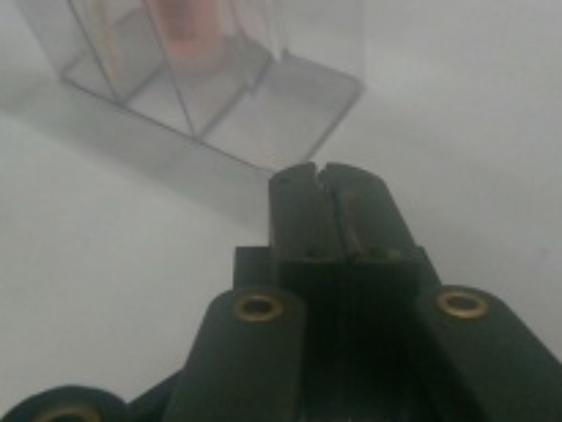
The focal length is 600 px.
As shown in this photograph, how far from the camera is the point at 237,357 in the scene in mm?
64

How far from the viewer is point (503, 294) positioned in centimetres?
17.9

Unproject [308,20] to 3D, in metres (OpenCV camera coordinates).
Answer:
(0.008, -0.058, 0.181)

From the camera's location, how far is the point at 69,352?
0.186m

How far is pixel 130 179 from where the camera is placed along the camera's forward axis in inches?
8.85

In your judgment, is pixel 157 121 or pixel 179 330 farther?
pixel 157 121

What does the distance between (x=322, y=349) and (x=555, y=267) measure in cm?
12.5

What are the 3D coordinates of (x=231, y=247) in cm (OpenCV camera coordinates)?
(-1.7, 1.3, 20.2)

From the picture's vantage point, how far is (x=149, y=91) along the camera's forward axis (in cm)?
22.1

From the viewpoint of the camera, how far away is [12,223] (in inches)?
8.63

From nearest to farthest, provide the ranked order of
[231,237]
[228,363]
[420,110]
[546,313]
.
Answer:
[228,363] < [546,313] < [231,237] < [420,110]

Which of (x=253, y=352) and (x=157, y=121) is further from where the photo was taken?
(x=157, y=121)

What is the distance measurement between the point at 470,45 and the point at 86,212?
0.166 m

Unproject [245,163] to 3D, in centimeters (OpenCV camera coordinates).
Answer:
(-1.3, -1.8, 22.3)

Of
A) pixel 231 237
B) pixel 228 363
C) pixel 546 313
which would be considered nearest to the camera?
pixel 228 363

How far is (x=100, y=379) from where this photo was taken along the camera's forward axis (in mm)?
179

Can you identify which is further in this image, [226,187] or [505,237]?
[226,187]

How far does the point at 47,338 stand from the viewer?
0.622 ft

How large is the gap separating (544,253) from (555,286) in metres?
0.012

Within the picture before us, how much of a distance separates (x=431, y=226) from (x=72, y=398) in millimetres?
155

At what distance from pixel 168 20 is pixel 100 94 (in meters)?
0.085

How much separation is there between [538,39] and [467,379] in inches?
8.58

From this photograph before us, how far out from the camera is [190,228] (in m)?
0.208
